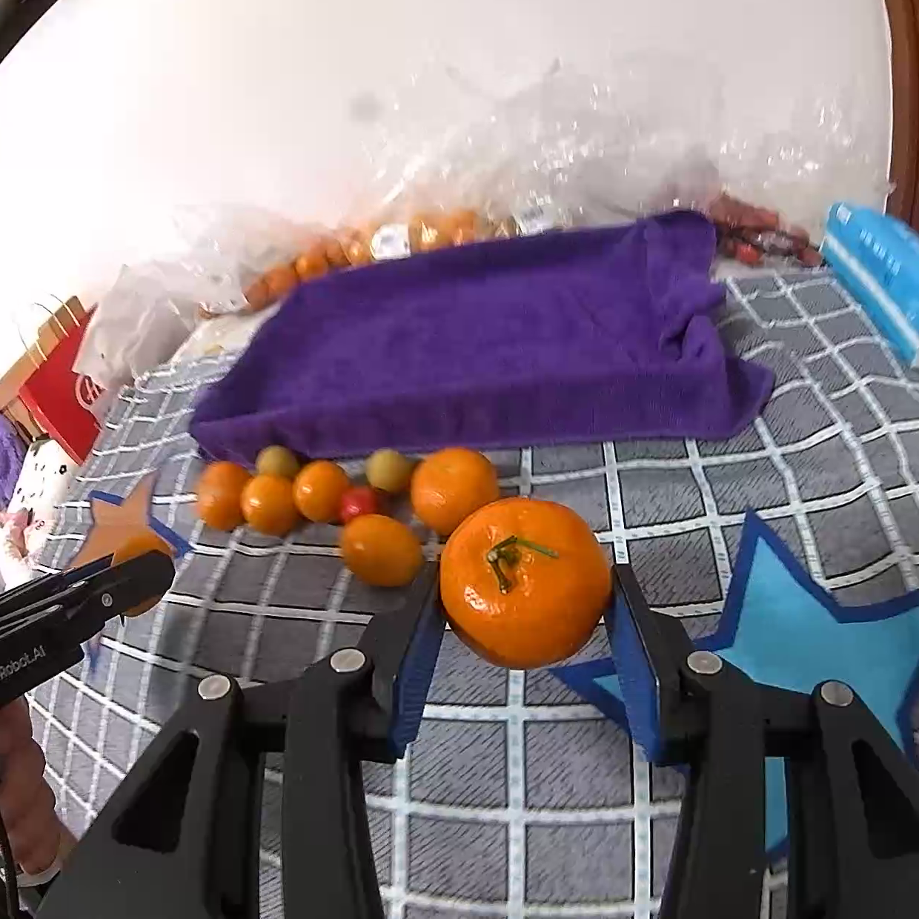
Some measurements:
- In the real world, how wide is the stemmed tangerine? Tell me briefly.
- It measures about 40 millimetres.
- What depth does the camera see the stemmed tangerine at? Tell me briefly.
- Somewhere near 95 millimetres.
